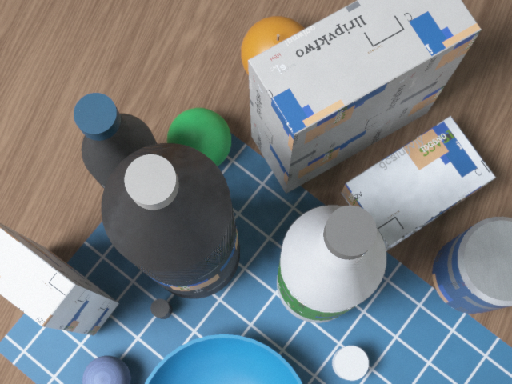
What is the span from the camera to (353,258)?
475mm

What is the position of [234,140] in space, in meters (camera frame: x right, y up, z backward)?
(-0.022, 0.051, -0.793)

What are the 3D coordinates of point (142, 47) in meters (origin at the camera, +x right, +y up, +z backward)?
(-0.116, 0.146, -0.815)

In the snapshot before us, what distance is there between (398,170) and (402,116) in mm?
49

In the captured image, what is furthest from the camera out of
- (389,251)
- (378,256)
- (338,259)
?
(389,251)

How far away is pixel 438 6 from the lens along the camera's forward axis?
60.2cm

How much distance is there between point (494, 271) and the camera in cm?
65.4

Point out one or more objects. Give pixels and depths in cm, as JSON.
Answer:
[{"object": "box", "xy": [50, 286], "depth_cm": 58.1}]

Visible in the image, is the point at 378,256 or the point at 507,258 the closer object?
the point at 378,256

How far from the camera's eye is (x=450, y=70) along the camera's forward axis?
2.210 feet

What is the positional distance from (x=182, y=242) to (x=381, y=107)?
0.231m

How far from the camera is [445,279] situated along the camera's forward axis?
711 mm

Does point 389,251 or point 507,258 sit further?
point 389,251

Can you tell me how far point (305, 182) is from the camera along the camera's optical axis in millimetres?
780

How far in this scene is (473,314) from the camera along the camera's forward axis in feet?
2.480

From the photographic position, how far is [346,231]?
0.469 m

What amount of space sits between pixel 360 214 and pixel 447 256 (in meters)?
0.257

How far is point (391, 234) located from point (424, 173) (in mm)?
65
